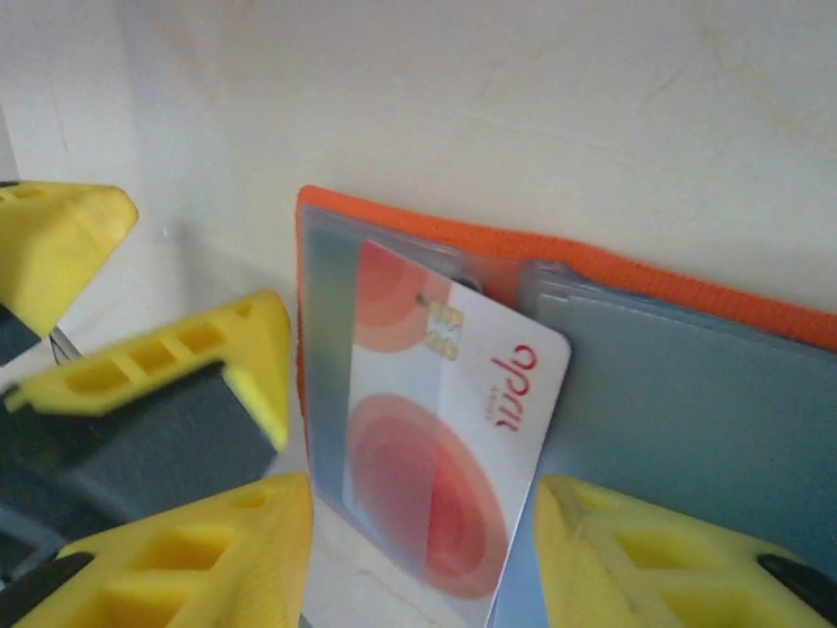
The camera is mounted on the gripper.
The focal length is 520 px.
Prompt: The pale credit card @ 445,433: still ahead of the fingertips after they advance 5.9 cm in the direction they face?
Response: No

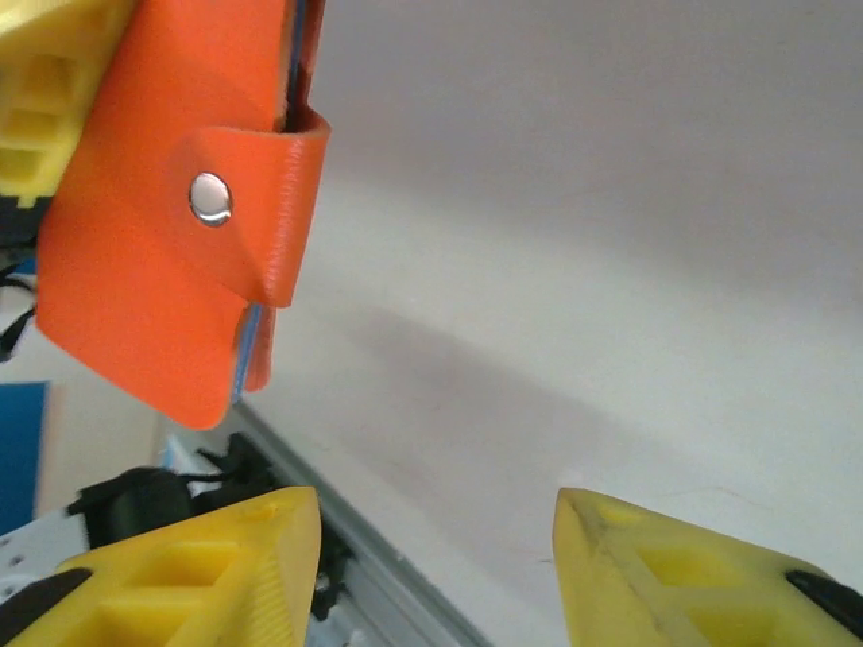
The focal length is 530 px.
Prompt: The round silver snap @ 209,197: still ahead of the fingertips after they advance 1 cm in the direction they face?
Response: Yes

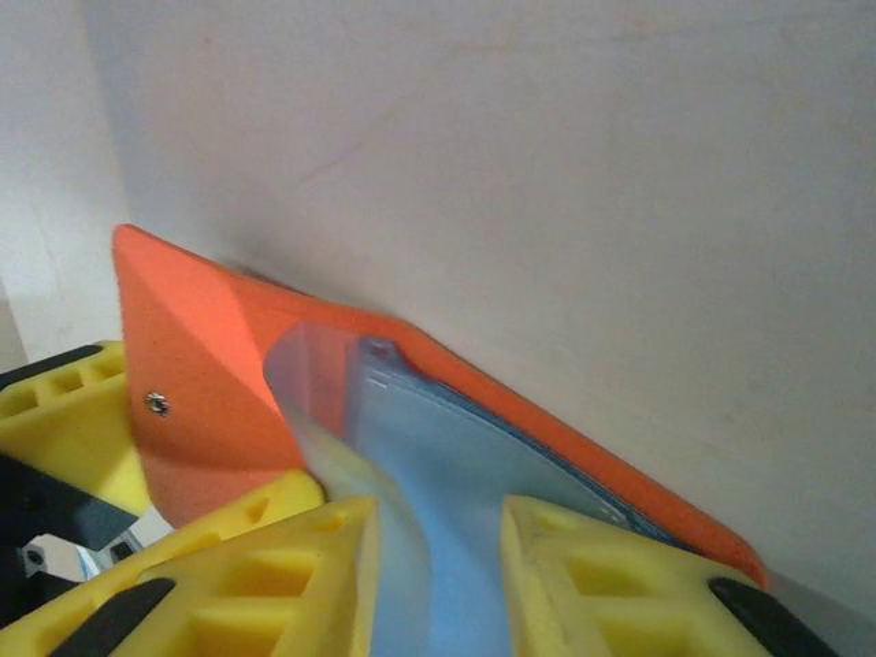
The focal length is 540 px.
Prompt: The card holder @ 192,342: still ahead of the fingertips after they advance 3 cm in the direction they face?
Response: Yes

